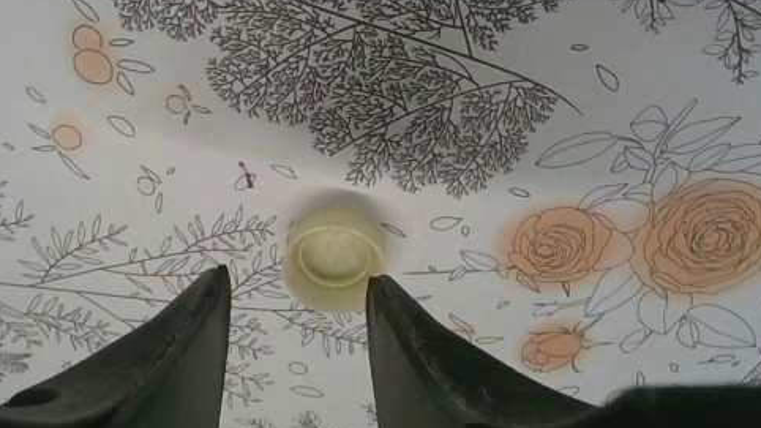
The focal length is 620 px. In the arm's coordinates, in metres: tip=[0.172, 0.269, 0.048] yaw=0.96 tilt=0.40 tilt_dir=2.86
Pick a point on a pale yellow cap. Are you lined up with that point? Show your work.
Pale yellow cap: at (335, 250)
Spot straight below the gripper: (316, 210)
Error right in the image ≈ 0.006 m
Error up in the image ≈ -0.013 m
Image right, in the arm's axes = (cos(yaw), sin(yaw)) = (cos(0.96), sin(0.96)) = (0.574, 0.819)
Image up, in the arm's axes = (-sin(yaw), cos(yaw)) = (-0.819, 0.574)
Move = error right * image right + error up * image up = 0.006 * (0.574, 0.819) + (-0.013) * (-0.819, 0.574) = (0.014, -0.003) m
Target = tip + move = (0.172, 0.269) + (0.014, -0.003) = (0.186, 0.266) m
Distance to move = sqrt(0.014^2 + (-0.003)^2) = 0.014 m
Lined up (within 0.02 m)? 0.014 < 0.02, so yes
